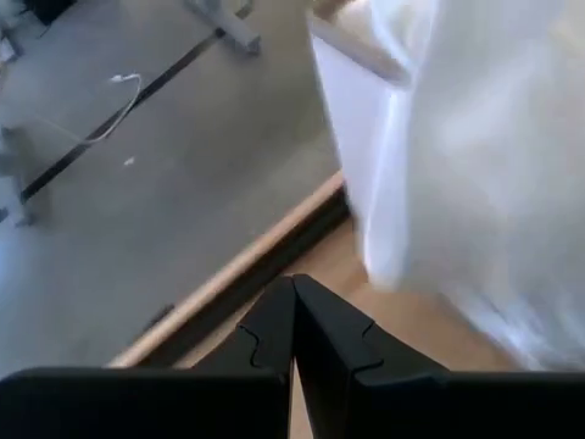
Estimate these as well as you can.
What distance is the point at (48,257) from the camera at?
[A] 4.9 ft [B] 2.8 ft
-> A
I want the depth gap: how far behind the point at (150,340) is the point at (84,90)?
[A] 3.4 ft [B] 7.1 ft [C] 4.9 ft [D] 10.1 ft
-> C
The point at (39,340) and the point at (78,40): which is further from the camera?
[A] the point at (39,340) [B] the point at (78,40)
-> B
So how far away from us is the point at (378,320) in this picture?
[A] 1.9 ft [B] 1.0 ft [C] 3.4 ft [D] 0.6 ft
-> B
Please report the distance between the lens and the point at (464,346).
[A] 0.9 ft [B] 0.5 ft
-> A
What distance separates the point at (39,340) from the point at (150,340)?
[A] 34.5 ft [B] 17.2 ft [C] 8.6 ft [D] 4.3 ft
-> D
